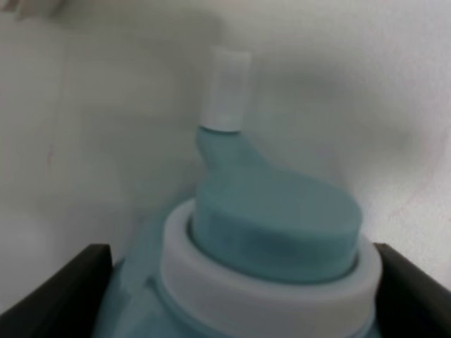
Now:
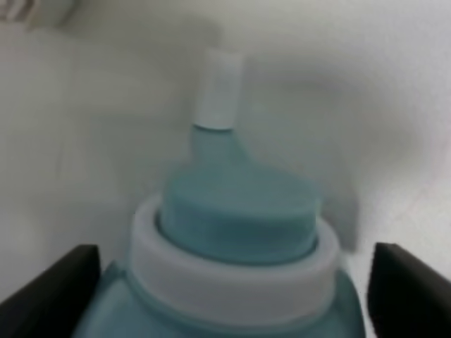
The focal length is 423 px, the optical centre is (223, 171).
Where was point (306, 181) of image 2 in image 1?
[302, 175]
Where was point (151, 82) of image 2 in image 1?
[146, 74]
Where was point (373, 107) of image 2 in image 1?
[370, 100]
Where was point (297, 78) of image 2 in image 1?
[294, 70]
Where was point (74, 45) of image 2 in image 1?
[67, 36]
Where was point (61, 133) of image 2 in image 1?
[55, 126]
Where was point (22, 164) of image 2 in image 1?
[15, 157]
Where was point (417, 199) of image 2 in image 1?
[415, 194]
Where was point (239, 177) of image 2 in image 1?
[235, 171]
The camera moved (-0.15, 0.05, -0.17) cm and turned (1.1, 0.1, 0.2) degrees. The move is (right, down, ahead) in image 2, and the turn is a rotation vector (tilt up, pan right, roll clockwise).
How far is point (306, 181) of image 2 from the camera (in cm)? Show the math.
In image 1: (302, 175)
Lens distortion: small
Without the rotation = (302, 175) rotated by (-1.1, -0.1, -0.2) degrees = (301, 183)
Disparity in x = 301 - 306 = -5 px, too small to triangulate
Depth by eye ~ 13.0 cm
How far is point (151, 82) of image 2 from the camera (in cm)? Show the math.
In image 1: (146, 74)
Lens distortion: small
Without the rotation = (146, 74) rotated by (-1.1, -0.1, -0.2) degrees = (145, 83)
Disparity in x = 145 - 151 = -6 px, too small to triangulate
Depth by eye ~ 12.7 cm
